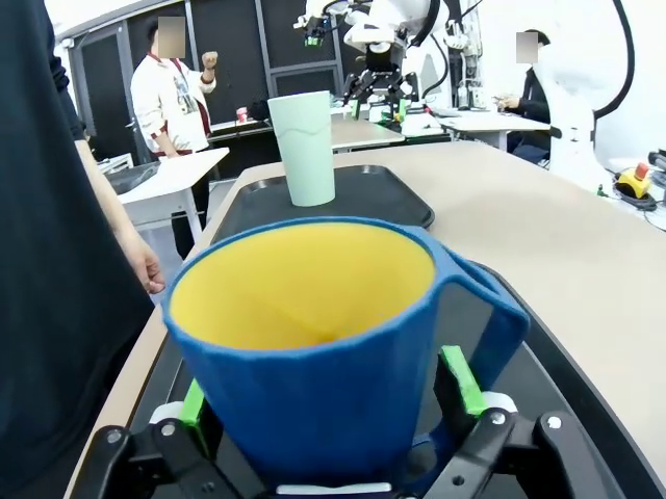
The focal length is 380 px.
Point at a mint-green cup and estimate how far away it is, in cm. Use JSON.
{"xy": [302, 114], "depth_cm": 47.4}
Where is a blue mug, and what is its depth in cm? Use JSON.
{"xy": [299, 387], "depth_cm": 7.3}
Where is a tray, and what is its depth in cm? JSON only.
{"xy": [368, 191], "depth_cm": 56.6}
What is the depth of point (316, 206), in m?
0.528
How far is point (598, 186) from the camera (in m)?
0.743
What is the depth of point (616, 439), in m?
0.130
